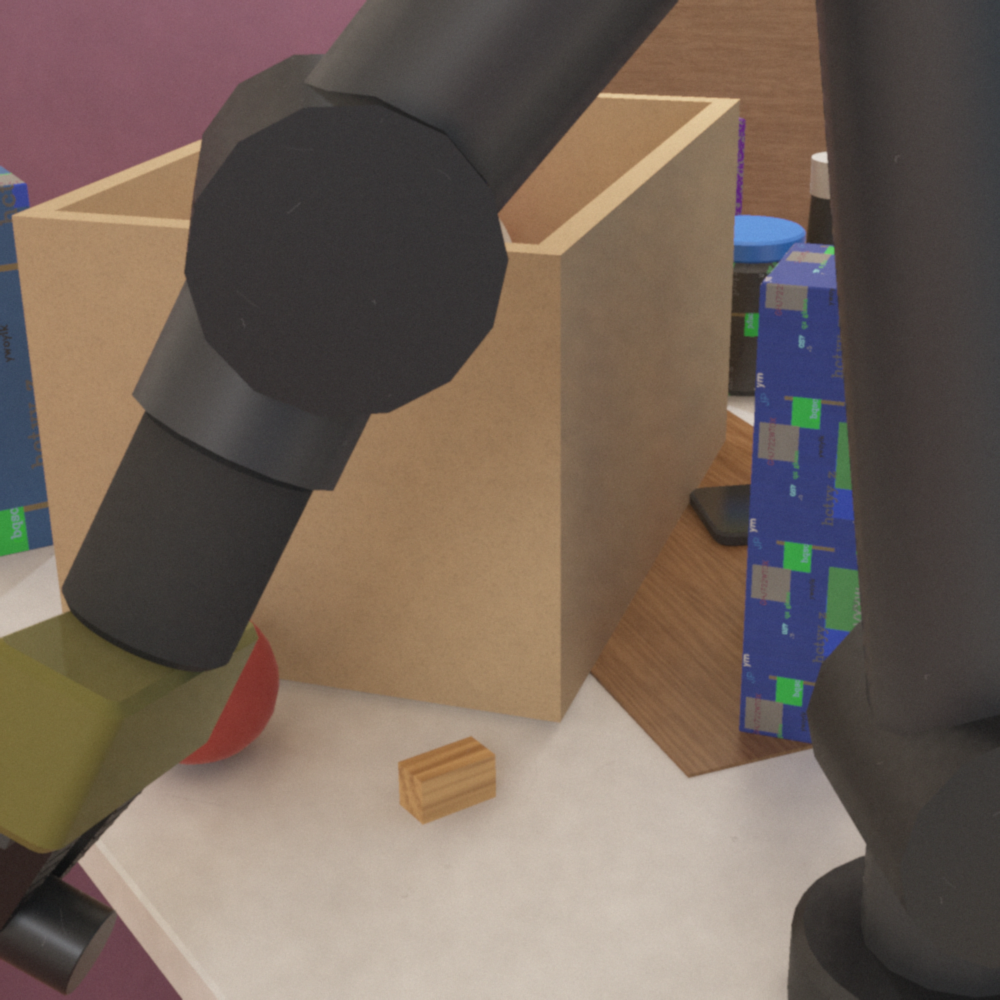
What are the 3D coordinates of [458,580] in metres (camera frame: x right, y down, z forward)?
(-0.019, 0.036, 0.769)

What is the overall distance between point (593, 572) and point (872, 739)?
0.926 ft

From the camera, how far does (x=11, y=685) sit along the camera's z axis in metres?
0.445

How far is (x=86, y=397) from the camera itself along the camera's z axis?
2.613 feet

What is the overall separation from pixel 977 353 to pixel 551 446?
28.7 centimetres

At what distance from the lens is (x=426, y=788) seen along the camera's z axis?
70.4cm

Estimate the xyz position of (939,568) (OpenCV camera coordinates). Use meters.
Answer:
(0.128, 0.020, 0.493)

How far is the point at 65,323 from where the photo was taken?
0.785m

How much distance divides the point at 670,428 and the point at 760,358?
24.1 centimetres

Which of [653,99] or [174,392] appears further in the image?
[653,99]

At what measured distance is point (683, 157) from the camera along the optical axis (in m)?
0.895

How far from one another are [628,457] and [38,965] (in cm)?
42.8

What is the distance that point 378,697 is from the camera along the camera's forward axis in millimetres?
808

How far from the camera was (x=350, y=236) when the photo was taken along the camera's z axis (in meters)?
0.446

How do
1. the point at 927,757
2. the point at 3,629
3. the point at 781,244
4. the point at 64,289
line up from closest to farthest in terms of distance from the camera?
the point at 927,757
the point at 64,289
the point at 3,629
the point at 781,244

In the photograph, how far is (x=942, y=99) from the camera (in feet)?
1.433

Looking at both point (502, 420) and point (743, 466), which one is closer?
point (502, 420)

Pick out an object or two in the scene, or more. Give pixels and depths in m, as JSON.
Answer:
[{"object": "block", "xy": [447, 779], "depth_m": 0.709}]
